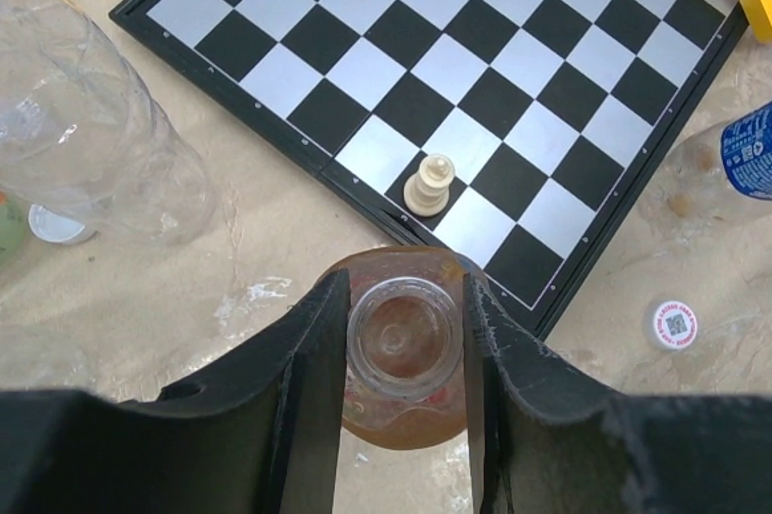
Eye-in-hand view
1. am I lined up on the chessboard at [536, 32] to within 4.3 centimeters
No.
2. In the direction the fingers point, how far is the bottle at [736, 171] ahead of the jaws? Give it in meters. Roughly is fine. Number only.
0.11
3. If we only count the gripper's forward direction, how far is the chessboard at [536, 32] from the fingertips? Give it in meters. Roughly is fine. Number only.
0.22
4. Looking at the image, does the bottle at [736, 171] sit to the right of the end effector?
Yes.
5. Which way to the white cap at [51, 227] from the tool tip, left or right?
left
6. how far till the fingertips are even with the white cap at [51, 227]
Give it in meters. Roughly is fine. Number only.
0.09
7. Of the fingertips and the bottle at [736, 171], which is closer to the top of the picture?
The bottle at [736, 171].
